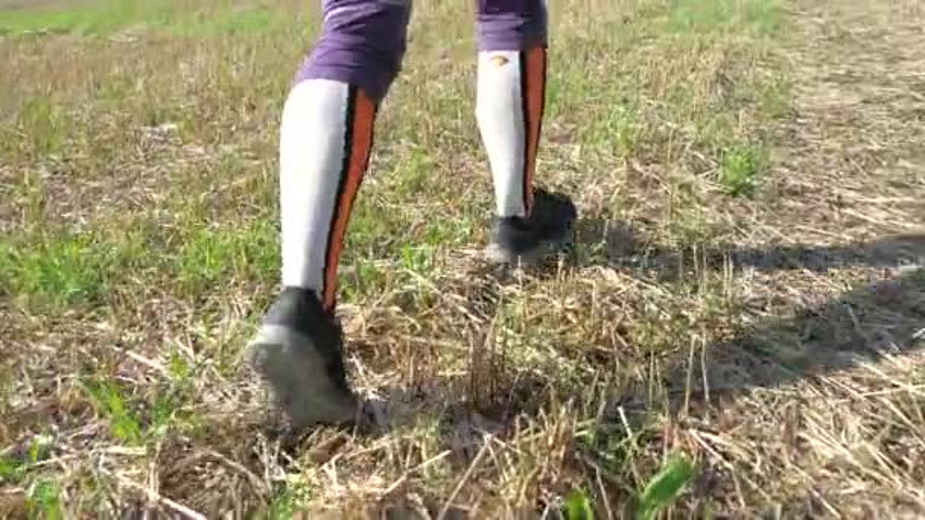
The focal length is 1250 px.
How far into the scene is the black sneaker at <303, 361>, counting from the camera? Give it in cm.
193.9 cm

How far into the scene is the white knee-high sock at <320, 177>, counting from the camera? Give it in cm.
204.3 cm

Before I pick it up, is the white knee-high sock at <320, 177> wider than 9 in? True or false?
false

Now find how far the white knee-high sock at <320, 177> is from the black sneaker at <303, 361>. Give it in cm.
31.0 cm

